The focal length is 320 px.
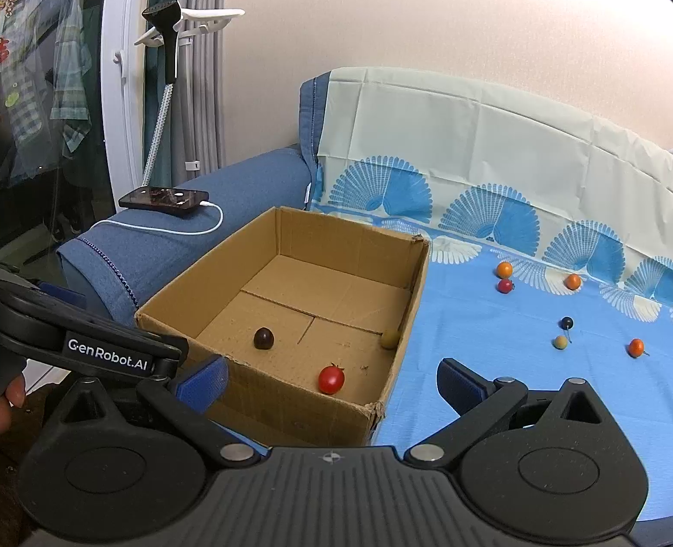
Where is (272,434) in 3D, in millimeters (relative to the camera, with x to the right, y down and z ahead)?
(-67, 169, 307)

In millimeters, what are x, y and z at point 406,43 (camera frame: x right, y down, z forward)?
(205, -671, 753)

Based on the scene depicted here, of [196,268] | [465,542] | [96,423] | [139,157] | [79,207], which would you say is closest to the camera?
[465,542]

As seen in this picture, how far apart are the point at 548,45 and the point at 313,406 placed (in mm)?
1030

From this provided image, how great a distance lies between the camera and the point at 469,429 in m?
0.06

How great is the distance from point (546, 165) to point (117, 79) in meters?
1.38

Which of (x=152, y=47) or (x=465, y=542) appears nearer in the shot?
(x=465, y=542)

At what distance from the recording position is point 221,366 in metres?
0.12

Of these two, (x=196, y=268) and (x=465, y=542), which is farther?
(x=196, y=268)

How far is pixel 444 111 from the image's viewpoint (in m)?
0.70

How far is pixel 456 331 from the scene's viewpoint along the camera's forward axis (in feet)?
1.69

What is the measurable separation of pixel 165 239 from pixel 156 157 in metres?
0.61

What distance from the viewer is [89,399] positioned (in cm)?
6.8

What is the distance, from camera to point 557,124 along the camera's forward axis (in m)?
0.61

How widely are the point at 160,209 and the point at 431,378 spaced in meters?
0.48

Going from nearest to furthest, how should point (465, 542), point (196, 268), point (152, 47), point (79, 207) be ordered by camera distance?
point (465, 542) → point (196, 268) → point (152, 47) → point (79, 207)

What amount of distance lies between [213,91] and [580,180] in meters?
1.20

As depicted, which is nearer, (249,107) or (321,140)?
(321,140)

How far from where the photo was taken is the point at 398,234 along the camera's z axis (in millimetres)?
521

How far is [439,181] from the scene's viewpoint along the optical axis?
755 mm

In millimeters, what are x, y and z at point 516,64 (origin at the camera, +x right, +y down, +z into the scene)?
(503, -590, 658)

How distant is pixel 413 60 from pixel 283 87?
44.2 centimetres

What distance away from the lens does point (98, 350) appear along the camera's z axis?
0.09 meters
